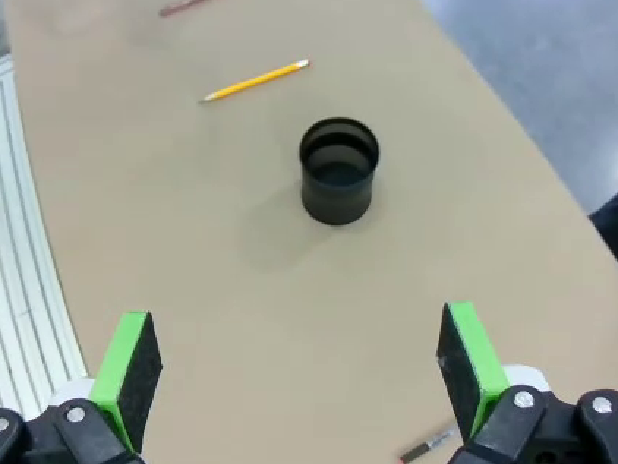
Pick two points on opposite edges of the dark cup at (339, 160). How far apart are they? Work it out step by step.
Physical size: about 11.9 cm
Edges: (339, 117), (339, 224)
Size in pixels = 224 - 117 = 107 px
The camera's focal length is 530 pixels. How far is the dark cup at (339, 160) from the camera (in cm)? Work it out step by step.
Depth = focal length * physical size / size in pixels = 530 * 11.9 / 107 = 58.9 cm
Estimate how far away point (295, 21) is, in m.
0.75
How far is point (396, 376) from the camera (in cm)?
51.6
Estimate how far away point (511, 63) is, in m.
1.88
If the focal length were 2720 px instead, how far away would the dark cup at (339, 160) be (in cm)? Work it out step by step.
Depth = focal length * physical size / size in pixels = 2720 * 11.9 / 107 = 302.5 cm
